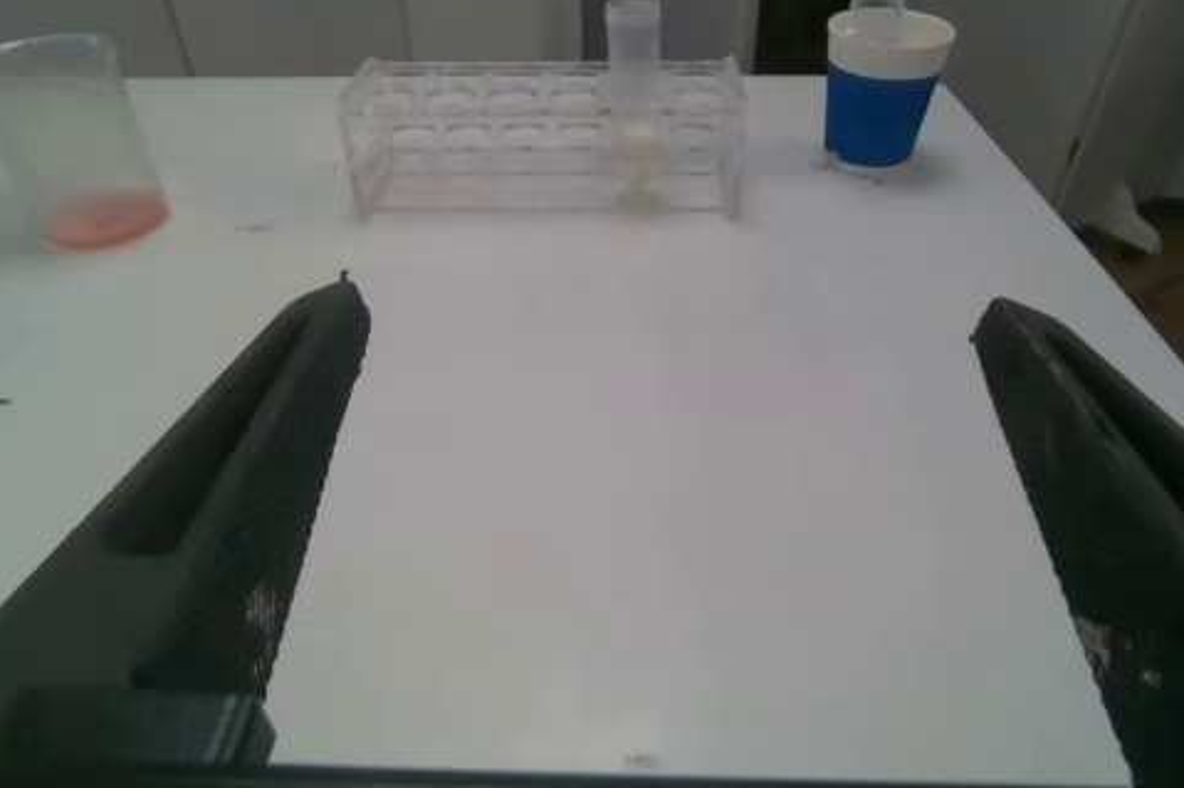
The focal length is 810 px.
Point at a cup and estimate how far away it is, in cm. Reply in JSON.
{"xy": [888, 38], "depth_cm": 49.9}
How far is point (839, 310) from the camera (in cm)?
41.8
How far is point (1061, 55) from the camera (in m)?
1.47
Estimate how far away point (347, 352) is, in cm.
11.8
